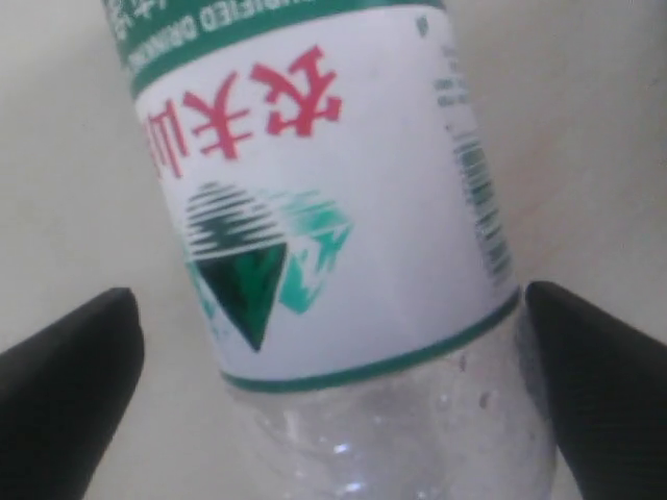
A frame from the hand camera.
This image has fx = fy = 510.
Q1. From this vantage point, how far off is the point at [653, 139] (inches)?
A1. 5.7

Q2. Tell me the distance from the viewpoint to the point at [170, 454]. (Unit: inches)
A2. 5.7

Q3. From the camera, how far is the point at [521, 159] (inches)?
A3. 5.7

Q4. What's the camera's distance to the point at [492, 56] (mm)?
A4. 143

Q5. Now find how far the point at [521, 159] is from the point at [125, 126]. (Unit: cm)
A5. 11.0

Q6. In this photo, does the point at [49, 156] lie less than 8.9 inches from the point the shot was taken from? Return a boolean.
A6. True

